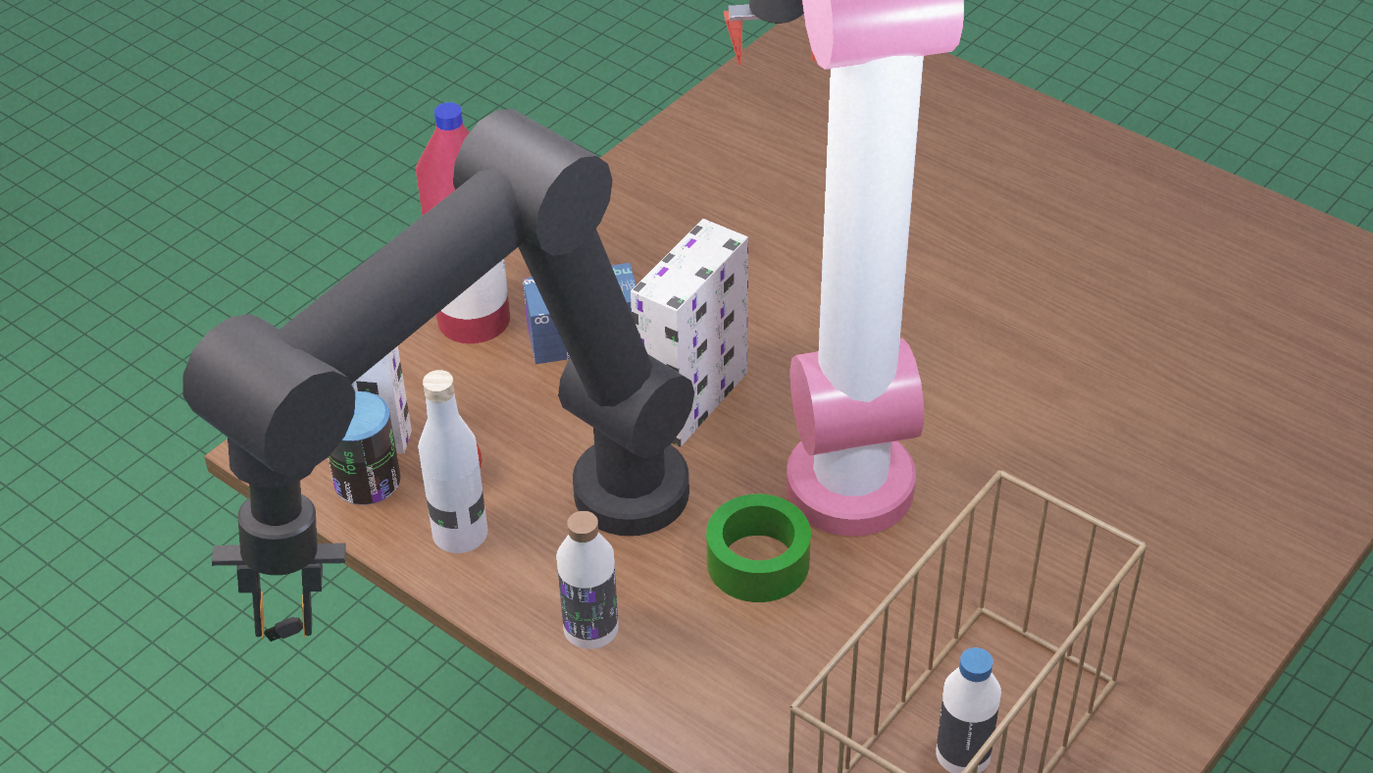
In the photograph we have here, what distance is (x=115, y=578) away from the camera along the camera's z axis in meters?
2.902

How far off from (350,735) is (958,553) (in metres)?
1.001

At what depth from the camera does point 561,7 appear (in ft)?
12.929

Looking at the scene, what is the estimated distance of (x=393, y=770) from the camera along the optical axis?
2.655 metres

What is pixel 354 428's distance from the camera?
6.890ft

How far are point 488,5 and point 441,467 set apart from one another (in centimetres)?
211.0

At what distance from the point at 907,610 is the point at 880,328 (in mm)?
311

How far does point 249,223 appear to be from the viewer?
347.8 centimetres

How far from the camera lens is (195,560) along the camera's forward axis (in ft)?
9.594

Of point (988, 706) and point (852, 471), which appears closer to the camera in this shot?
point (988, 706)

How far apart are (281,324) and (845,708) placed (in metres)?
1.622

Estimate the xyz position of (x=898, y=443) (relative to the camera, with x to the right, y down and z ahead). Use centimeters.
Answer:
(23.4, 6.3, 217.4)

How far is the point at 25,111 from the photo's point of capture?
3.723 meters

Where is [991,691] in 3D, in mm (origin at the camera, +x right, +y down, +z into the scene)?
(284, 284, 1834)

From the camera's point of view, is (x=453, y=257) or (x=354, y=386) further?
(x=354, y=386)

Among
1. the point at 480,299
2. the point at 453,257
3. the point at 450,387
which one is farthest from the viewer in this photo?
the point at 480,299

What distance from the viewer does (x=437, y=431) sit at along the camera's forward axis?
6.577 feet
